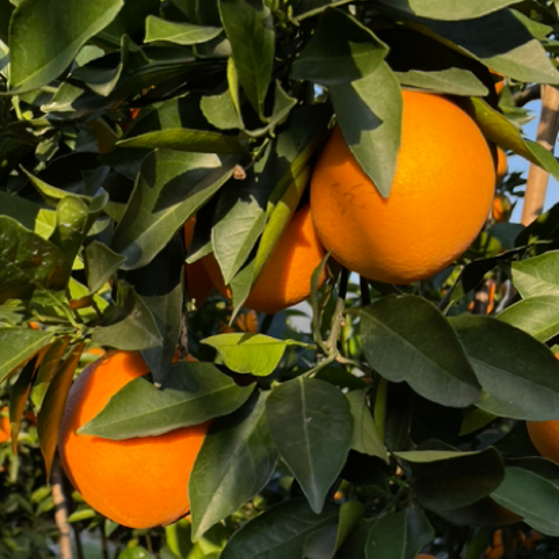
narrower than 0.6 inches, the green leaf near (168, 403)? Answer in JSON. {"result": false}
If I'm looking through this camera, how far away is the green leaf near (168, 403)? Report lengths in inches. A rough figure will do. Answer in JSON. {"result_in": 28}
